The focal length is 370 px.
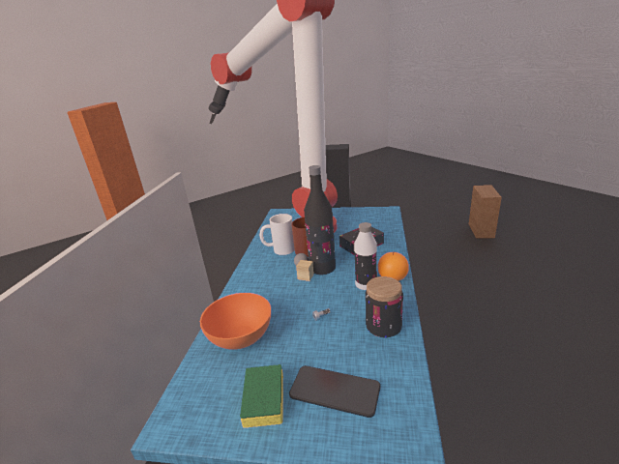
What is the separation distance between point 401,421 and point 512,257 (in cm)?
183.7

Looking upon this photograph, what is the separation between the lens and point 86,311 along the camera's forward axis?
98.5 centimetres

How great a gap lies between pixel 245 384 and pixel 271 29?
3.082ft

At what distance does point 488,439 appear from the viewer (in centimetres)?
120.8

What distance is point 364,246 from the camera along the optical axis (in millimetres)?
900

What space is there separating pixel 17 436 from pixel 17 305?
28.0cm

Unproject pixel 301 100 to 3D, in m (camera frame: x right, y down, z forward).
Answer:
(-0.023, -0.376, 1.050)

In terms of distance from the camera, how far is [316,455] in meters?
0.582

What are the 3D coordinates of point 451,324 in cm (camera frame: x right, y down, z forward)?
(65.2, 42.5, 169.5)

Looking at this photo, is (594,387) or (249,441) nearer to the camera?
(249,441)

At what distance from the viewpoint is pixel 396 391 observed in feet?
2.216

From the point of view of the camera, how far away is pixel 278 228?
3.641 ft

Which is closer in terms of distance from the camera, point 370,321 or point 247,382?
point 247,382

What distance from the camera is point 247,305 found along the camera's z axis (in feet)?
2.892

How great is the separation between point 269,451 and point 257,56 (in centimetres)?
111.1

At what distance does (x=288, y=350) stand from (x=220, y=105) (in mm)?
1024

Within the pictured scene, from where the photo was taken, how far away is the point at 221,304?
86.6 cm

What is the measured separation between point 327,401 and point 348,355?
124 mm

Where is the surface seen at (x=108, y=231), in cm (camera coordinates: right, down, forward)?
(-58.3, -0.1, 107.2)

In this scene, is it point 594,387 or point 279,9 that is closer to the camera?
point 279,9

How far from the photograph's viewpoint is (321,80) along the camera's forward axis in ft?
3.390

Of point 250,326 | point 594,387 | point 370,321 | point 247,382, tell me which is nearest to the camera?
point 247,382

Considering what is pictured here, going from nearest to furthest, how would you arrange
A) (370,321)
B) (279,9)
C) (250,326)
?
(370,321)
(250,326)
(279,9)
